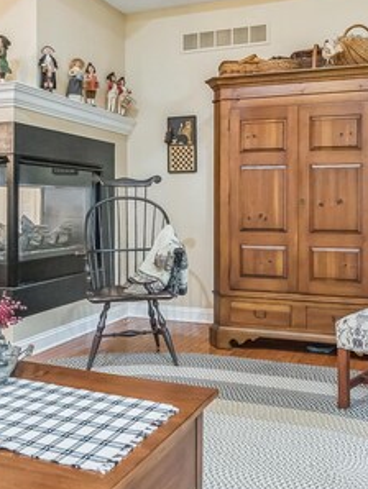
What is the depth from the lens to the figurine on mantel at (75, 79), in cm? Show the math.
Opposite edges: (78, 58), (74, 99)
Real size across the view ≈ 29.7 cm
Size in the image = √((78 − 74)² + (99 − 58)²) = 41 px
Focal length ≈ 530 px
Distance = focal length × real size ÷ size in the image = 530 × 29.7 ÷ 41 = 383.9 cm
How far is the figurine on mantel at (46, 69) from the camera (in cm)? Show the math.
Opposite edges: (48, 45), (48, 91)
Real size across the view ≈ 30.6 cm
Size in the image = 91 − 45 = 46 px
Distance = focal length × real size ÷ size in the image = 530 × 30.6 ÷ 46 = 352.6 cm
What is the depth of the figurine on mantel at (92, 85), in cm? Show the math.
Opposite edges: (91, 62), (91, 104)
Real size across the view ≈ 32.0 cm
Size in the image = 104 − 62 = 42 px
Distance = focal length × real size ÷ size in the image = 530 × 32.0 ÷ 42 = 403.8 cm
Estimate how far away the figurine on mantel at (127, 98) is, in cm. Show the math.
Opposite edges: (123, 76), (123, 116)
Real size across the view ≈ 33.1 cm
Size in the image = 116 − 76 = 40 px
Distance = focal length × real size ÷ size in the image = 530 × 33.1 ÷ 40 = 438.6 cm
